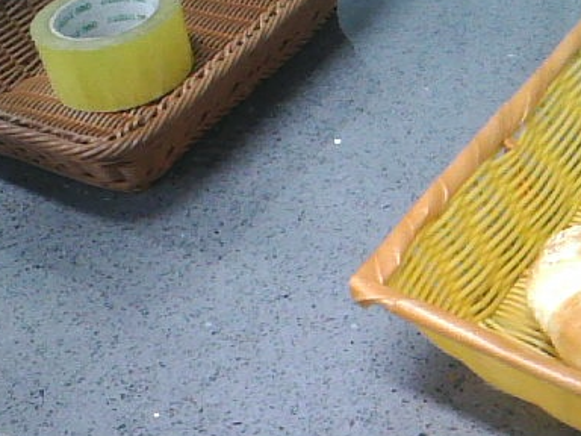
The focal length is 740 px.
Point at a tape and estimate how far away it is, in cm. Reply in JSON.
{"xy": [112, 46], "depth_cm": 50.9}
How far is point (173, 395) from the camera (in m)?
0.382
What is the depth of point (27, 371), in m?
0.406
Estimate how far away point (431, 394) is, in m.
0.362
